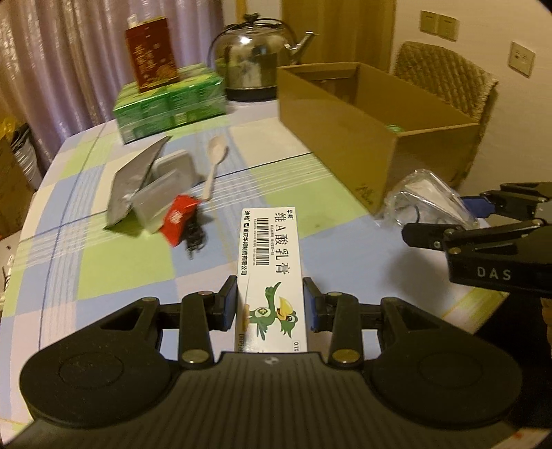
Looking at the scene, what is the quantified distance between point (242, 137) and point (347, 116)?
247mm

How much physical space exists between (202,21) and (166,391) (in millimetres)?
1611

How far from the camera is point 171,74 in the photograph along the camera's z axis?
500 millimetres

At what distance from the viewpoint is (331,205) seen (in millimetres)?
351

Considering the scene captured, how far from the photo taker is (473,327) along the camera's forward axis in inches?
8.08

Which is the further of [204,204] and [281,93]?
[281,93]

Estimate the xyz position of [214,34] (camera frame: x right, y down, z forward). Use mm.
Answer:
(-329, -1076, 1188)

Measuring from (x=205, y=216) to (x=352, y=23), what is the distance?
85.9 cm

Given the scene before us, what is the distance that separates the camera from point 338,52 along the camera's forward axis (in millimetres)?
756

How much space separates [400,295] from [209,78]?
567 mm

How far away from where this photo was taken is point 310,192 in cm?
37.2

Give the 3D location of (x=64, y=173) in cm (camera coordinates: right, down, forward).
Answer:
(-48.9, -11.0, 45.6)

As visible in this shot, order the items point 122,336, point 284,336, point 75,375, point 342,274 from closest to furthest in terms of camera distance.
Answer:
1. point 75,375
2. point 122,336
3. point 284,336
4. point 342,274

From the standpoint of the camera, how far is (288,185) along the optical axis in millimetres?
385

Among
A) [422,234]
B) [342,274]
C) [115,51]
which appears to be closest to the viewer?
[422,234]

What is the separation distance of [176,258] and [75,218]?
0.784 ft

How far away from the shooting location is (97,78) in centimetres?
105.1

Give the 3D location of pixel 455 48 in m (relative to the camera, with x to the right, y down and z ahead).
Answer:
(0.610, -0.568, 0.542)

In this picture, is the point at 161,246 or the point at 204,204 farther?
the point at 204,204

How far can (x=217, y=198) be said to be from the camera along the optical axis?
14.61 inches

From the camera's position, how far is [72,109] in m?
1.054

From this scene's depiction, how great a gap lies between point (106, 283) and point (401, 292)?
35.0 centimetres

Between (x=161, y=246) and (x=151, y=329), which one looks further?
(x=161, y=246)
